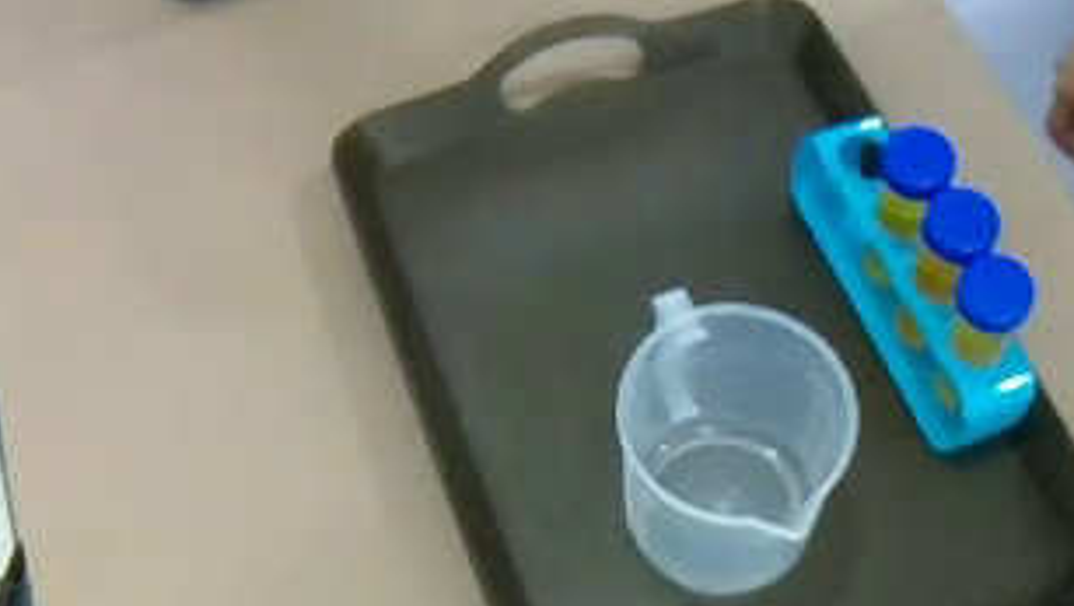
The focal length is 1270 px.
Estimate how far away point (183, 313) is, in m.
0.64
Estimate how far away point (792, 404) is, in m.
0.55
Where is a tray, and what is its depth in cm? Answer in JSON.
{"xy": [526, 232], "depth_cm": 66.4}
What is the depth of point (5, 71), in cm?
71.1
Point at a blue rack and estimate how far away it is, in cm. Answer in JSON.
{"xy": [960, 404], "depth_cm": 57.8}
